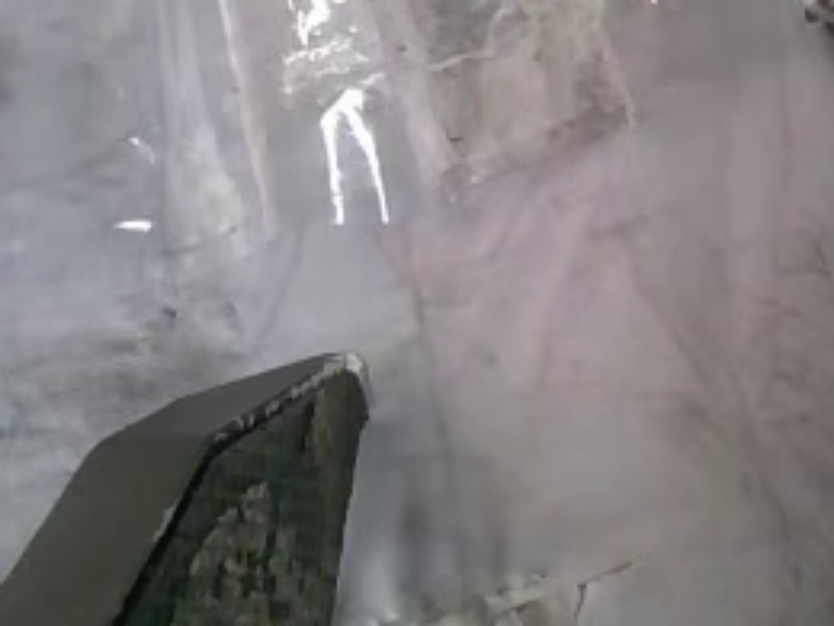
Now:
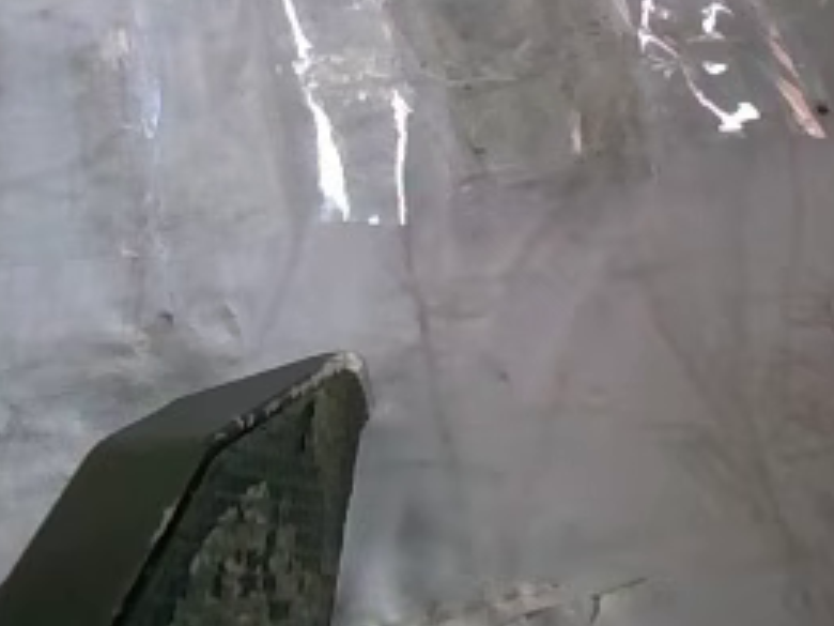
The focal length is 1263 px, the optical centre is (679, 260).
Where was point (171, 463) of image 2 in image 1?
on the gripper
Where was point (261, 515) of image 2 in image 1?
on the gripper
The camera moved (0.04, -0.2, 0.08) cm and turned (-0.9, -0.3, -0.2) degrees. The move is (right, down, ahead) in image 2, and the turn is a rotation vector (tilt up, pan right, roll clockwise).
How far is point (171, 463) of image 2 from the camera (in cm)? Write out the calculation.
Match in image 1: it moves with the camera, so can't triangulate
Depth ≈ 7.3 cm
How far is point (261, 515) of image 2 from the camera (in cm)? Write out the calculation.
Match in image 1: it moves with the camera, so can't triangulate
Depth ≈ 7.8 cm
